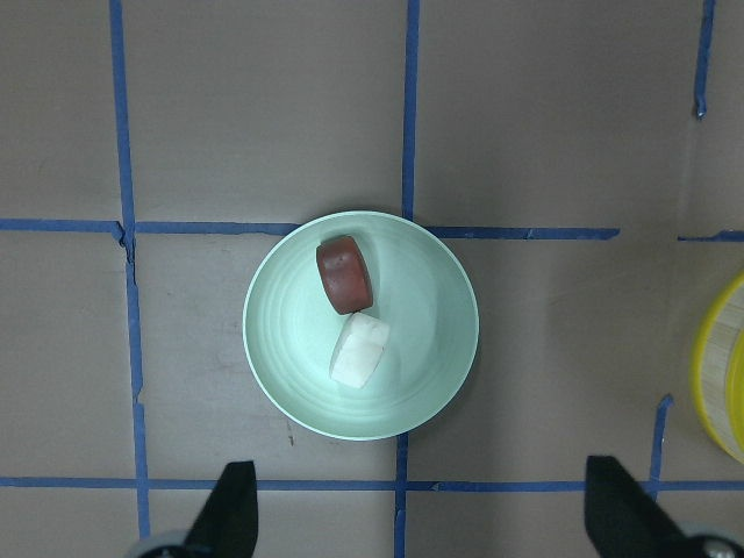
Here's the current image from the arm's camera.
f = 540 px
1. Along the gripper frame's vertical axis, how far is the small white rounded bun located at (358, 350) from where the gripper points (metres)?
down by 0.029 m
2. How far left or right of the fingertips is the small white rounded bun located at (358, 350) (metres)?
left by 0.028 m
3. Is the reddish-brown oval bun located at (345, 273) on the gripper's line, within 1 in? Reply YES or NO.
NO
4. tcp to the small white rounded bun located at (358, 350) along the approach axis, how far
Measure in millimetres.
about 271 mm
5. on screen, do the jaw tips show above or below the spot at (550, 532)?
above
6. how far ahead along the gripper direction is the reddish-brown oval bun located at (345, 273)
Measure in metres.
about 0.277 m
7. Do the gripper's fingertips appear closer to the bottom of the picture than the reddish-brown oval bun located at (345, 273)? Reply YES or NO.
YES
